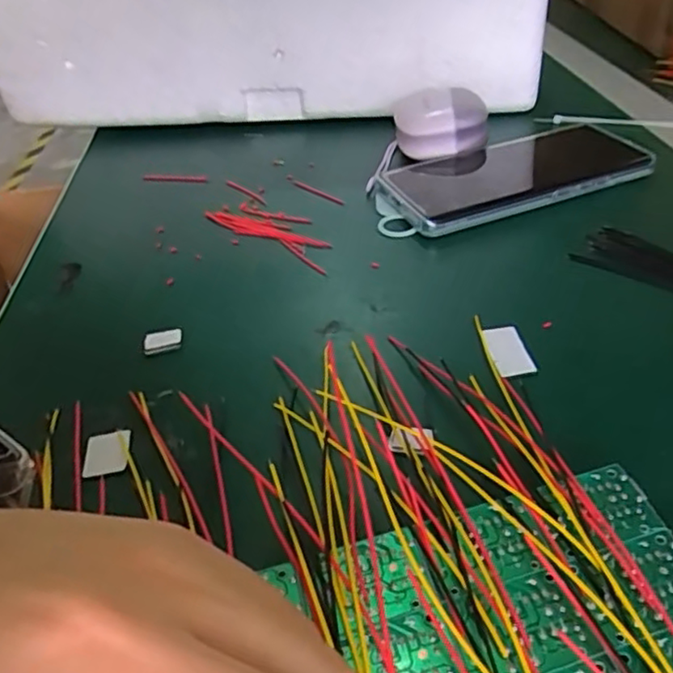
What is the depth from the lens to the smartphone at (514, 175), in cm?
41.0
